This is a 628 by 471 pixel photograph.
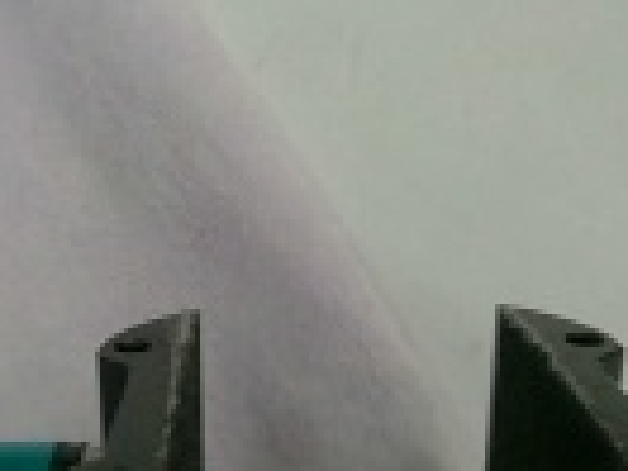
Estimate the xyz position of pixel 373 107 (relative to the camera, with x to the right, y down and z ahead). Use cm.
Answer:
(0.8, -1.8, 15.4)

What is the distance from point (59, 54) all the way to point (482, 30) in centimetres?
6.3

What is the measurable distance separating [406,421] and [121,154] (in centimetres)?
5.5

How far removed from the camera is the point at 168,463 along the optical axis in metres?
0.077

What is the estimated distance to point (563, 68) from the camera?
16.0 cm

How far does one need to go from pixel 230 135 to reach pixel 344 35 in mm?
33

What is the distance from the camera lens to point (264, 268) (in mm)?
125

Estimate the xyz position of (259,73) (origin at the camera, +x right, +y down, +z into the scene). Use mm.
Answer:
(-8, -24, 156)

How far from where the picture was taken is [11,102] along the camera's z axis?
14.6 centimetres

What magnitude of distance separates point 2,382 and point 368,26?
0.264 ft

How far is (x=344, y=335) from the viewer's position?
118 mm

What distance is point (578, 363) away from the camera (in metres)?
0.088

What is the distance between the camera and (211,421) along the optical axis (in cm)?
11.3

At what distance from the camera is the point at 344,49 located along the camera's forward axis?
16.0 cm

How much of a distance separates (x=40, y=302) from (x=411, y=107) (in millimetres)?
62

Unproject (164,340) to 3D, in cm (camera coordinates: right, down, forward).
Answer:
(-1.4, 1.0, 9.3)

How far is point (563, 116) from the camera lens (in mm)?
155
